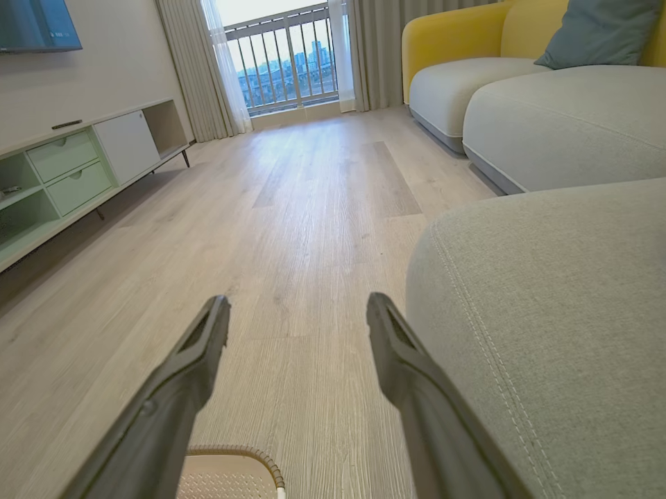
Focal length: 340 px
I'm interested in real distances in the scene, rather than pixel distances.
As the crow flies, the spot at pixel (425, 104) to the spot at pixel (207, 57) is 2.2m.
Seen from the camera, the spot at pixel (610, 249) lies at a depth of 0.3m.
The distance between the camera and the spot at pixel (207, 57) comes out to 3.1m.
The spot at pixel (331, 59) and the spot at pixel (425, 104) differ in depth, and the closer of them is the spot at pixel (425, 104).
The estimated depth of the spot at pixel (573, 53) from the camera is 1.4m.
